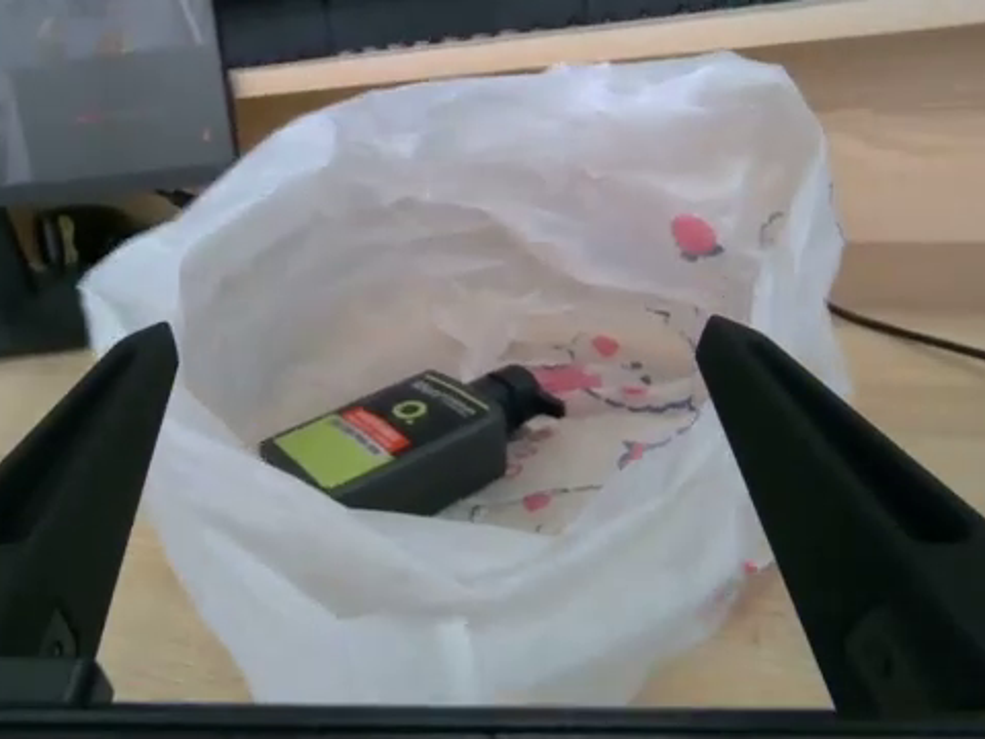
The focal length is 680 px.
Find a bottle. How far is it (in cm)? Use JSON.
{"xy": [403, 452], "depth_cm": 28.3}
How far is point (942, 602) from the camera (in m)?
0.067
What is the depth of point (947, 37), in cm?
44.4
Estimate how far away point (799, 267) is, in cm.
26.6
